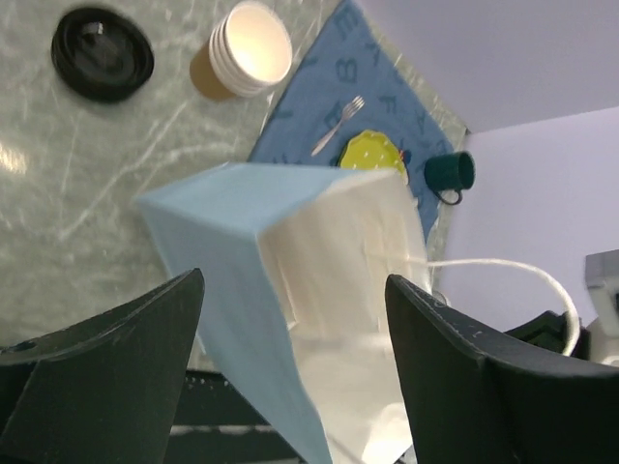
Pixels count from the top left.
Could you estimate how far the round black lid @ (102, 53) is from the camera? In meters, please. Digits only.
0.395
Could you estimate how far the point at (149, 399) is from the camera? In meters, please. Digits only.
0.100
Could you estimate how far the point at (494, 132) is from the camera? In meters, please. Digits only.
1.013
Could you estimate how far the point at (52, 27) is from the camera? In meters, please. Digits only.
0.403
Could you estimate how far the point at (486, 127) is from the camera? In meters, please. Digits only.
1.016
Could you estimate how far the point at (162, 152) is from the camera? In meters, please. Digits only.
0.484
